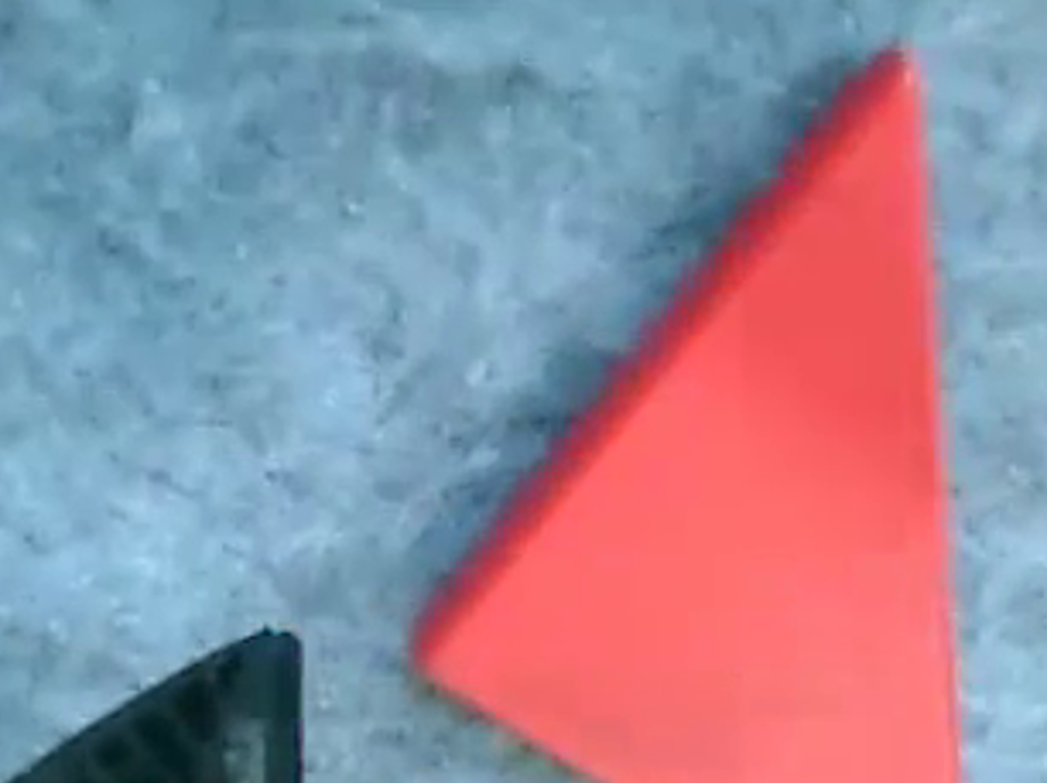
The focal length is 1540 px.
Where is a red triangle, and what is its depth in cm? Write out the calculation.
Pixel: (706, 610)
Opposite edges: (478, 554), (946, 527)
Size in the image = sqrt((946 - 478)^2 + (554 - 527)^2) = 469 px
Actual size ≈ 4.2 cm
Distance from the camera = focal length * actual size / size in the image = 1540 * 4.2 / 469 = 13.8 cm
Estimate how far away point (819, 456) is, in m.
0.13
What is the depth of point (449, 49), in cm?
12.8
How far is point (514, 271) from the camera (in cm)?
13.4
